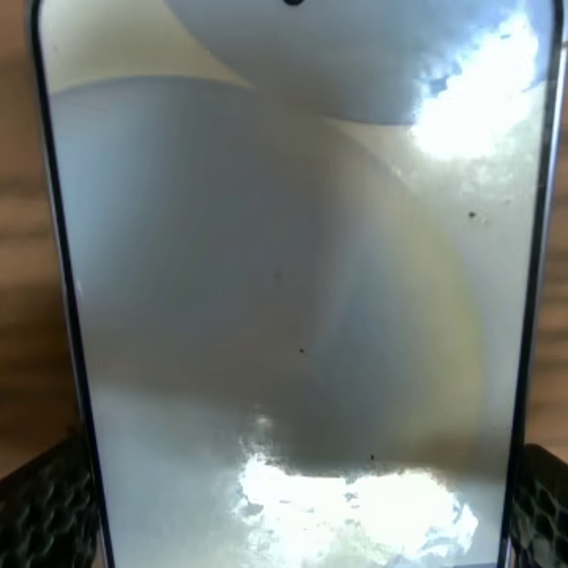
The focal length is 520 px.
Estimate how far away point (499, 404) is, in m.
0.087
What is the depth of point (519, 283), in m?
0.081
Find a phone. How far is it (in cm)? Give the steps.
Pixel: (302, 144)
Endpoints: (65, 284), (538, 284)
Span in pixels = 538 − 65 = 473 px
Real span ≈ 7.6 cm
Depth = focal length × real span / span in pixels = 520 × 7.6 / 473 = 8.4 cm
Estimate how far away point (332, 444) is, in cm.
8.8
